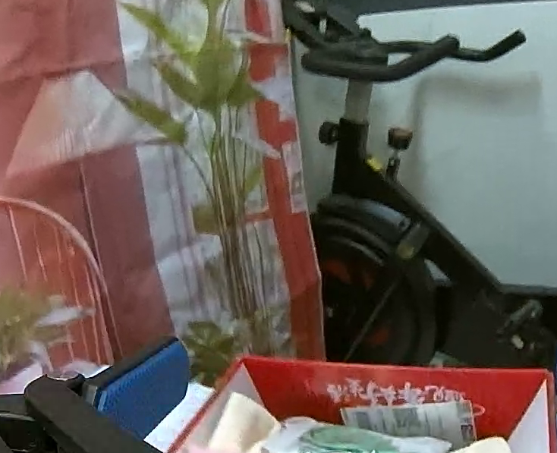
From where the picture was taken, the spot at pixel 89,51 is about 78 centimetres away.
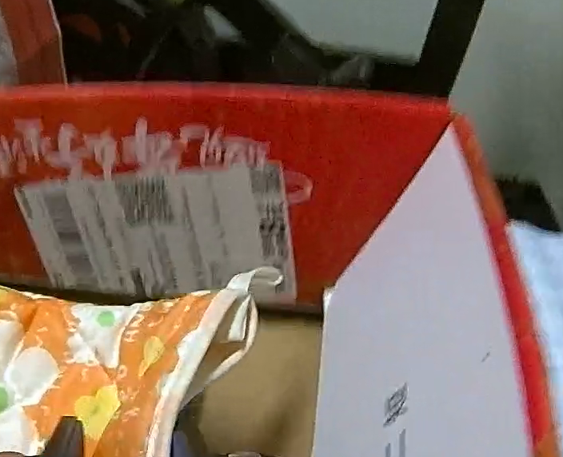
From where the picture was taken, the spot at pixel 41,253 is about 29 centimetres away.
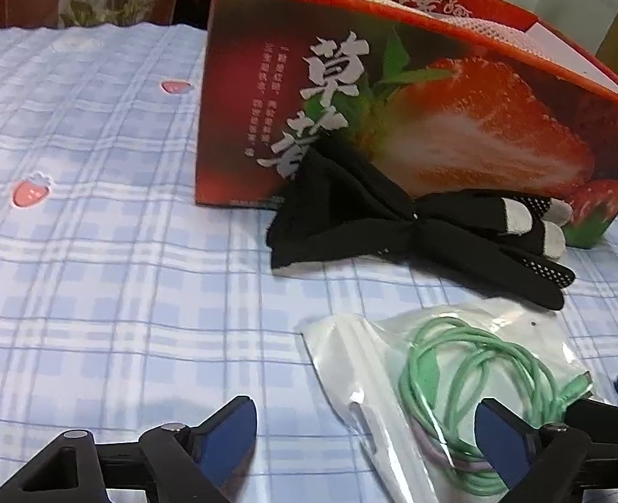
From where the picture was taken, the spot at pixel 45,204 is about 23 centimetres away.
